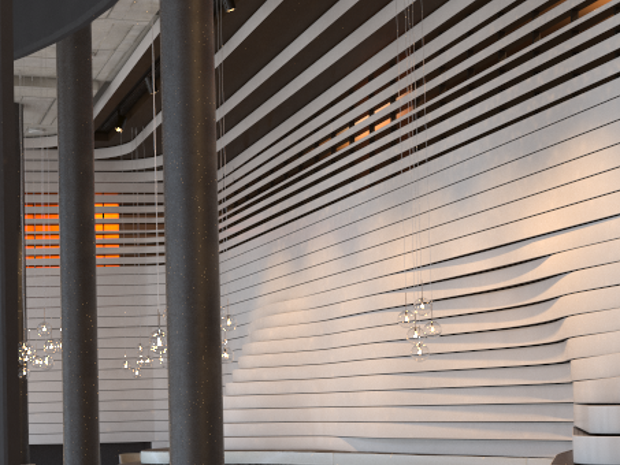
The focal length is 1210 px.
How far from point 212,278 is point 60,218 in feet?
15.3

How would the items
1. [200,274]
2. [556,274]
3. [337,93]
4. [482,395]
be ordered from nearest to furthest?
[200,274] → [556,274] → [482,395] → [337,93]

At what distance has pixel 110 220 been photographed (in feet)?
68.0

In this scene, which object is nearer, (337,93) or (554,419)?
(554,419)

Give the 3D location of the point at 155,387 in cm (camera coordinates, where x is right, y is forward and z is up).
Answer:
(-264, 2036, -265)

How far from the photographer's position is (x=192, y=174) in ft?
26.9

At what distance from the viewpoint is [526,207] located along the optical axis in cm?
1076

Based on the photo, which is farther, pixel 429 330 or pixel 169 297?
pixel 429 330

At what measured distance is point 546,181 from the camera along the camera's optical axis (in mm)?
10470

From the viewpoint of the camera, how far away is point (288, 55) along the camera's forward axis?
14684 mm

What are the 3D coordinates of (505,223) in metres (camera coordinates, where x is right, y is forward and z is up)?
(1.75, 11.12, 0.07)

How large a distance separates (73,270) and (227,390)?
4.54m

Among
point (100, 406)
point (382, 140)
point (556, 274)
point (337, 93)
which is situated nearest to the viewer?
point (556, 274)

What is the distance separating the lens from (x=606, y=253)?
963cm

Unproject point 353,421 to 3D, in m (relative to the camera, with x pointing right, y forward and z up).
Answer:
(0.54, 14.85, -2.34)

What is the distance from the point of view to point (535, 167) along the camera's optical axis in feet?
34.9

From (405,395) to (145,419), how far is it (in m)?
8.16

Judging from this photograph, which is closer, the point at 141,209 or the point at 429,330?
the point at 429,330

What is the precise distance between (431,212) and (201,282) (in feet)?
15.7

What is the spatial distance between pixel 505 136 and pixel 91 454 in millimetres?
5120

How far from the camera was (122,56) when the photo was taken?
52.9 feet

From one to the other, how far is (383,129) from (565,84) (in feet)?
11.9

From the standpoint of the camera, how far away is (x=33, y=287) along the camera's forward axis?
20.3 meters
